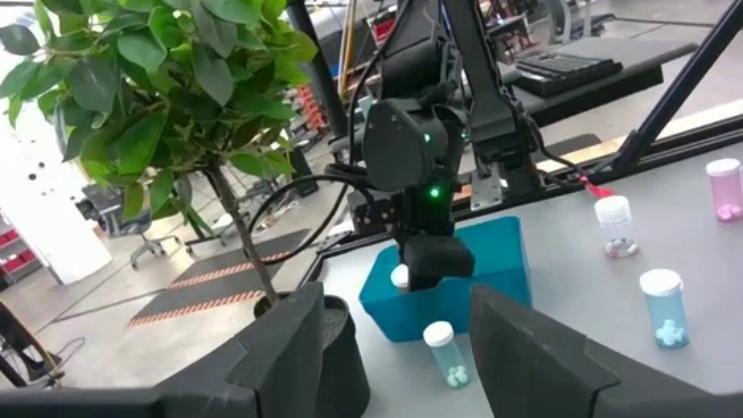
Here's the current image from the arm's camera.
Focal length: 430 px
Suppose the bottle seen at [438, 335] leans over sideways onto the white ribbed cap seen at [611, 207]. Which side of the bottle seen at [438, 335] should be propped, right or left, camera's view?
Answer: right
Would a small rightward shift of the gripper, as seen by the wrist camera, take it away from or toward the bottle seen at [438, 335]?
Answer: toward
